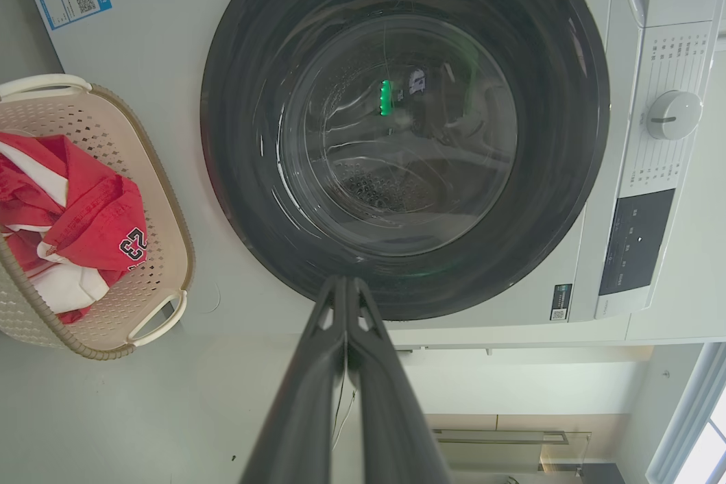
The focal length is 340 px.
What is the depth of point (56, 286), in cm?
38.4
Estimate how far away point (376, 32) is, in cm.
40.8
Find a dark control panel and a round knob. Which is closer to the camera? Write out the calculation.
Dark control panel: pixel (636, 240), depth ≈ 44.8 cm
Round knob: pixel (672, 114), depth ≈ 36.6 cm
Compare the depths: 36.6 < 44.8
Answer: round knob
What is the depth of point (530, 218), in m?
0.421
